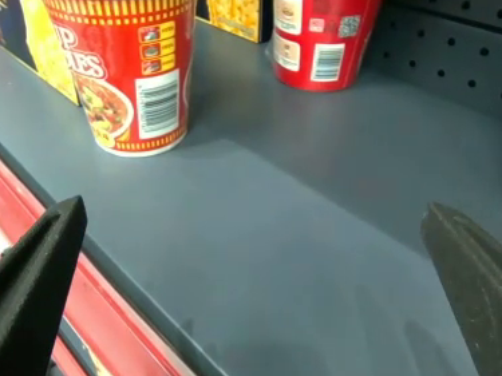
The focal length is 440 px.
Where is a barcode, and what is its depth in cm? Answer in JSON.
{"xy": [327, 51], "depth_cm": 30.4}
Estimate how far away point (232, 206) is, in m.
0.230
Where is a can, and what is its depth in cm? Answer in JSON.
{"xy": [327, 14], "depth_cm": 28.9}
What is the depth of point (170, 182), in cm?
24.7
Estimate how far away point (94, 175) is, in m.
0.255
